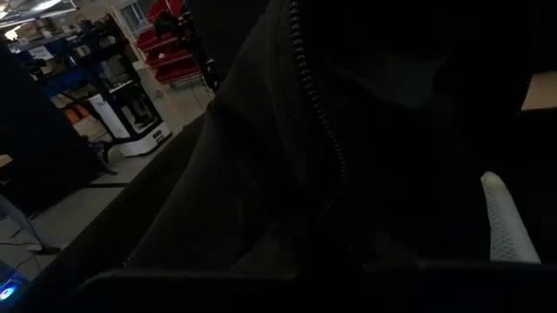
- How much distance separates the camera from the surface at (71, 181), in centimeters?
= 295.8
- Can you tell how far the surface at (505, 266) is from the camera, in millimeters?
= 35
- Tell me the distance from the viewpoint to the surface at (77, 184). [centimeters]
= 301.4
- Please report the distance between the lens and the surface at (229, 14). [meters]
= 1.299
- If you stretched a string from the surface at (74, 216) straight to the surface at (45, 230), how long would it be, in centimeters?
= 25.1
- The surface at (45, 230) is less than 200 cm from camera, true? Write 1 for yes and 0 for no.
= 0
